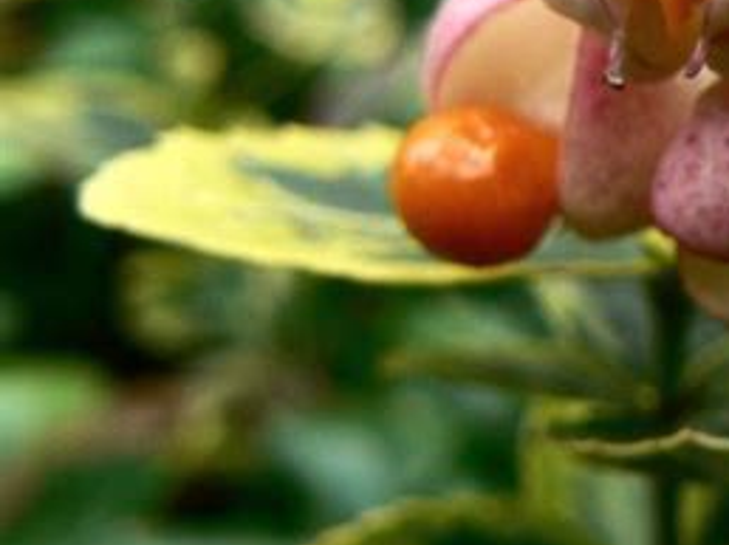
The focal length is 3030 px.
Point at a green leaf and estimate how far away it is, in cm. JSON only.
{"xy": [300, 207], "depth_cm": 9.7}
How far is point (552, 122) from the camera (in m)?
0.087
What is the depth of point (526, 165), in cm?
8.6
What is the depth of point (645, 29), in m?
0.080
